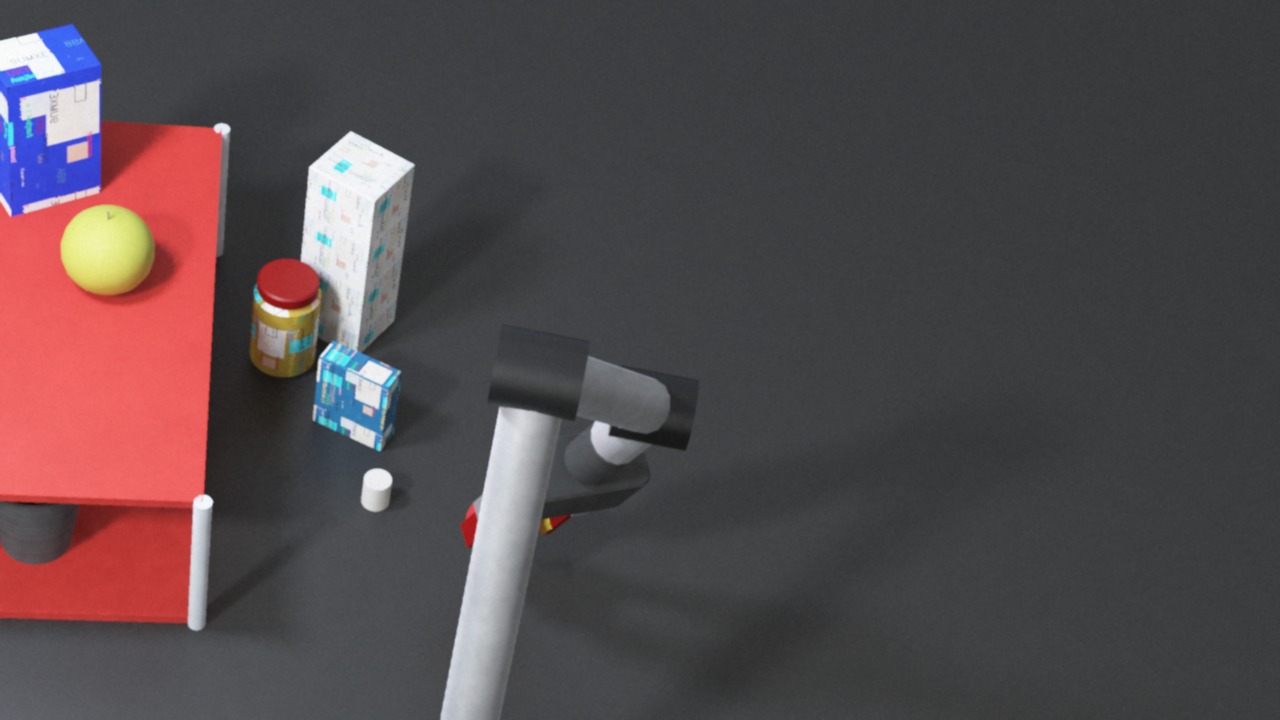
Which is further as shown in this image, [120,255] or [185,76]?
[185,76]

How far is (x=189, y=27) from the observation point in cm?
264.7

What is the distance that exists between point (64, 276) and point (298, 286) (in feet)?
0.76

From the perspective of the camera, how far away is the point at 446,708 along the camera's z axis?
5.758ft

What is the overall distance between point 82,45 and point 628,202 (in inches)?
27.44

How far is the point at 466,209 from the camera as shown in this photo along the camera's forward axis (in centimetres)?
251.1

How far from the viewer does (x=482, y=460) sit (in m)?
2.26

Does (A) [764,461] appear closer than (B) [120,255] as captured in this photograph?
No

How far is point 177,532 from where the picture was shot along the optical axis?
6.961 feet

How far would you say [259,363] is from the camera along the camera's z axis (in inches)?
89.75

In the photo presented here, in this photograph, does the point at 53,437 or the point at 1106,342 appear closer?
the point at 53,437

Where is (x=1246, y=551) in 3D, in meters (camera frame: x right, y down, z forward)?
(0.624, 0.197, 2.351)

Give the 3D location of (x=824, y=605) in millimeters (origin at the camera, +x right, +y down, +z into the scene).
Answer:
(178, 237, 2205)

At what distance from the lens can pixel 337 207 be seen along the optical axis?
2.21m

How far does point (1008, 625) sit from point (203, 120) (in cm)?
104.1

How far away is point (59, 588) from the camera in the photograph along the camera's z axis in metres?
2.06

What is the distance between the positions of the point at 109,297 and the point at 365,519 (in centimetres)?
31.9

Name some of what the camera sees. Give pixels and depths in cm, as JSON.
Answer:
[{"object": "box", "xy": [48, 120], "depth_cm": 208.6}]
